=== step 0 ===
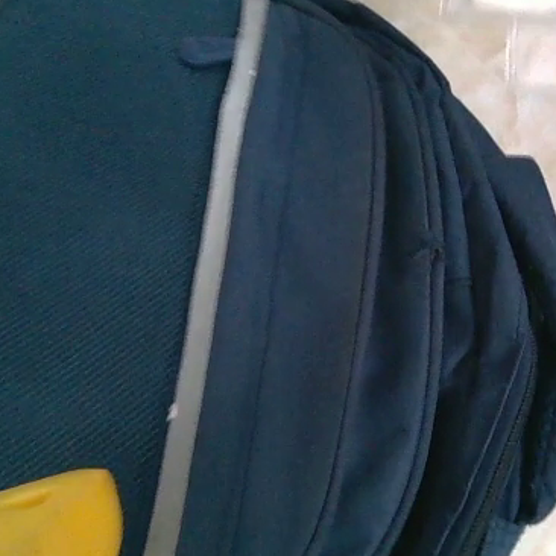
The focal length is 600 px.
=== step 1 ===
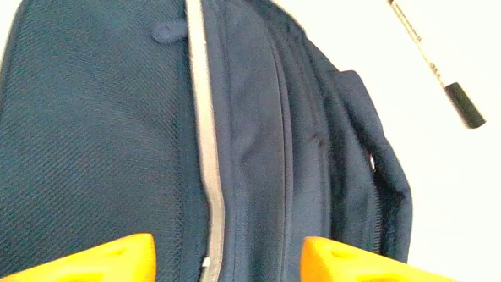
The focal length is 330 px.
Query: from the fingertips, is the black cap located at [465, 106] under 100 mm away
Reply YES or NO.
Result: NO.
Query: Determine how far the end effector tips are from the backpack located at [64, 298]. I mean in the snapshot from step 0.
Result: Approximately 146 mm.
